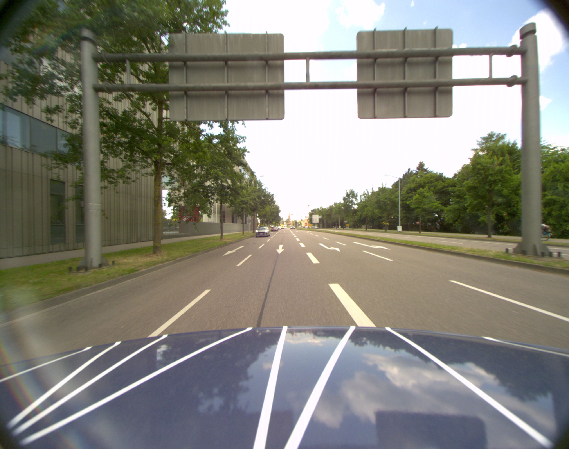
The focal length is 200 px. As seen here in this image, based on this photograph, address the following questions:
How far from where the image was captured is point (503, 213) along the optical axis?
23635mm

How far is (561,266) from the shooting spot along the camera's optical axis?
227 inches

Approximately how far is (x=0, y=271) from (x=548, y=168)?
41.3 meters

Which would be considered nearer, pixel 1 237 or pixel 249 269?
pixel 249 269

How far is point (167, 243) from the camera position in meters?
17.9

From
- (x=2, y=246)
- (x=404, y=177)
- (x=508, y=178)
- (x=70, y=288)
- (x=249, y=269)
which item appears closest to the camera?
(x=70, y=288)

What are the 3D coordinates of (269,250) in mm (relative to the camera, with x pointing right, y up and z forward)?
(-1109, -1577, 13555)

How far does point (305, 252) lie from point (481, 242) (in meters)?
16.0

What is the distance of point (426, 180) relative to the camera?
38137mm

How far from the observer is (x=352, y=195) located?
58.4 m

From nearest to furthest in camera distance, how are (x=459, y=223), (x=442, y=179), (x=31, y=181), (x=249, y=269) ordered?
(x=249, y=269) → (x=31, y=181) → (x=459, y=223) → (x=442, y=179)

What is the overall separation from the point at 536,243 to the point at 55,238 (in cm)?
2179

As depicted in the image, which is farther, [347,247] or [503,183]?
[503,183]

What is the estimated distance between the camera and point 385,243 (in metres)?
14.4

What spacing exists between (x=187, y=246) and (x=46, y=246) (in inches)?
285

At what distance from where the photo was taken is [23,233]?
10016mm

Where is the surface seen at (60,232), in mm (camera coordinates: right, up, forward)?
(-13151, -313, 11697)

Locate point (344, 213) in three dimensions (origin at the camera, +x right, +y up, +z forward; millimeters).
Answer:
(20268, 4367, 68125)

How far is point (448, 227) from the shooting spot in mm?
39334

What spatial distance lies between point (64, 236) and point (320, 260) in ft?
49.3

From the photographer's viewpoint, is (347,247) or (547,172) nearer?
(347,247)

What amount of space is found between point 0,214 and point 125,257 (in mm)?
5389

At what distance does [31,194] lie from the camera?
34.1 ft
